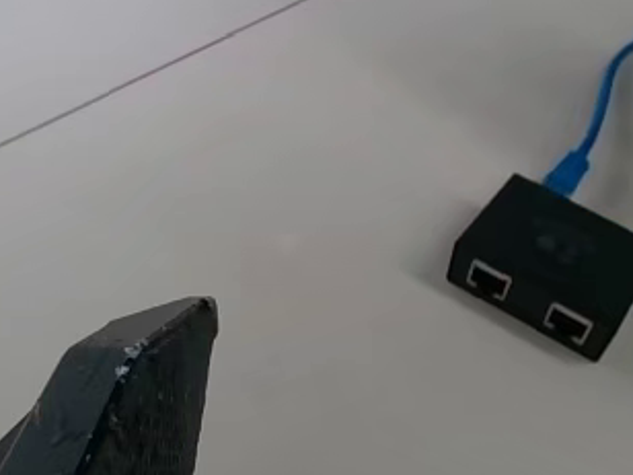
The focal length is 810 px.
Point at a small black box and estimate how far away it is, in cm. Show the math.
Pixel: (539, 256)
Edge pixels: (475, 221), (630, 305)
Apparent span = sqrt((630 - 475)^2 + (305 - 221)^2) = 176 px
Actual span: about 5.1 cm
Distance from the camera = focal length * actual span / apparent span = 810 * 5.1 / 176 = 23.5 cm
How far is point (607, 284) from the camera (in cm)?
23.0
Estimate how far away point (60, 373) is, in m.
0.07
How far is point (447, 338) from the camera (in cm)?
23.8
